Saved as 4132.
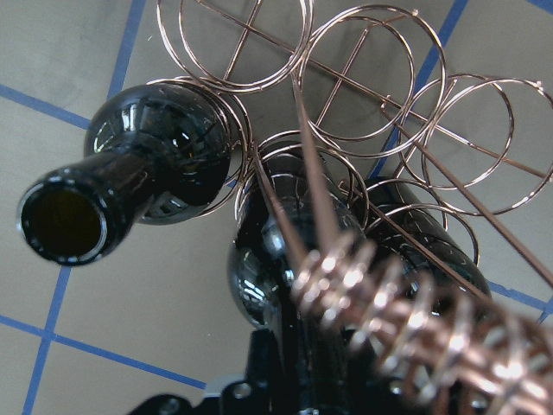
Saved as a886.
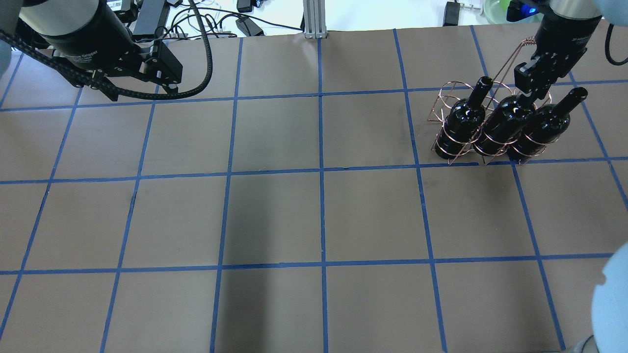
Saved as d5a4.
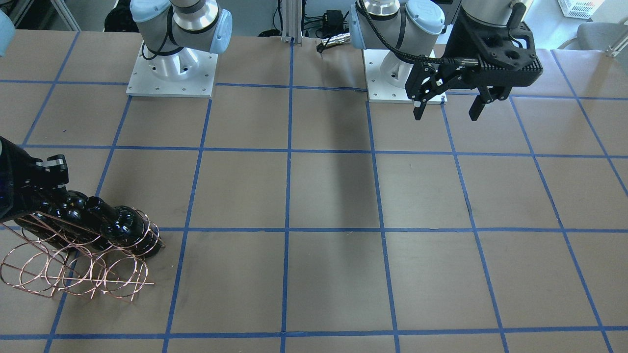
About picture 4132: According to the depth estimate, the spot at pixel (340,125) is 35.2 centimeters from the camera.
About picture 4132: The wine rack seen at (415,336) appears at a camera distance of 12.5 centimeters.
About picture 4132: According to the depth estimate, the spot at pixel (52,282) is 40.8 centimeters from the camera.
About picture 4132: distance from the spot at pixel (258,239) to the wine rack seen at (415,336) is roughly 6.9 centimeters
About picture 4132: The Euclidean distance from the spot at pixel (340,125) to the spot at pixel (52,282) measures 32.8 centimeters.
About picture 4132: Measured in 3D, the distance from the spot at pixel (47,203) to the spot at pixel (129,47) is 26.5 centimeters.
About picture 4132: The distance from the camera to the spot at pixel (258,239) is 16.2 centimeters.
